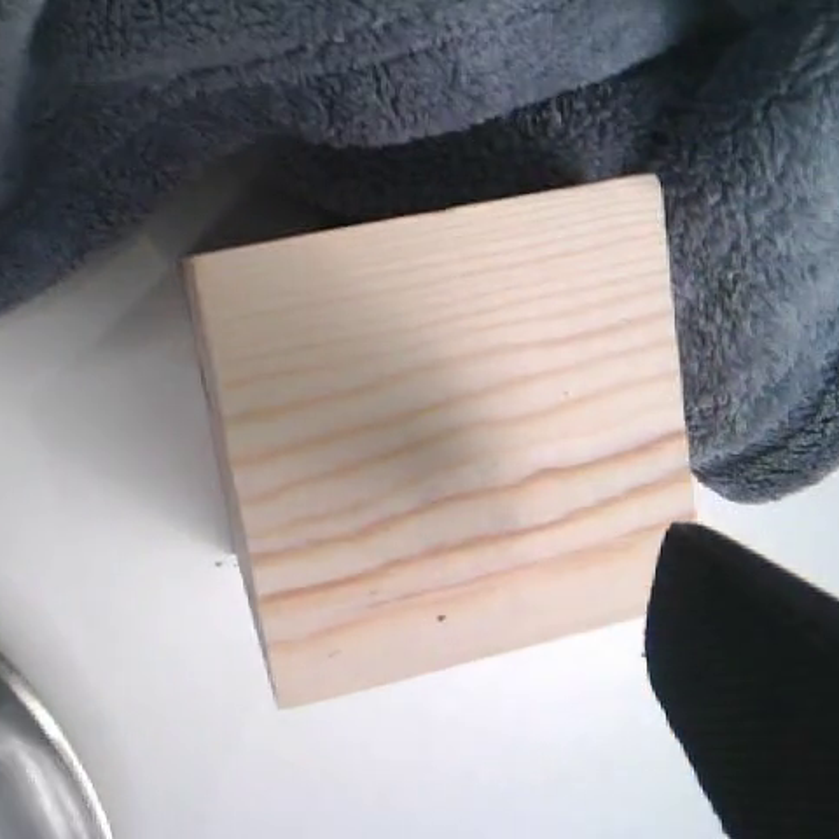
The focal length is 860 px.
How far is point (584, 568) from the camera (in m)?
0.148
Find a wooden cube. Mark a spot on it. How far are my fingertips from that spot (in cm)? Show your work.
Where the fingertips would meet: at (315, 627), depth: about 12.0 cm
Wooden cube: at (446, 439), depth: about 14.1 cm
Forward = object depth - fingertip depth = 14.1 - 12.0 = 2.1 cm
Right of the fingertips: about 2.2 cm
Down from the fingertips: about -2.5 cm
Distance = sqrt(forward^2 + right^2 + down^2) = sqrt(2.1^2 + 2.2^2 + (-2.5)^2) = 3.9 cm
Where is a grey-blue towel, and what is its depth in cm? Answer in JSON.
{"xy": [98, 158], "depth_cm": 17.9}
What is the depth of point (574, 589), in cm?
14.8
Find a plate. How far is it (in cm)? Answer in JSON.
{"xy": [41, 769], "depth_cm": 21.4}
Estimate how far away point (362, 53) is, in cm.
14.7
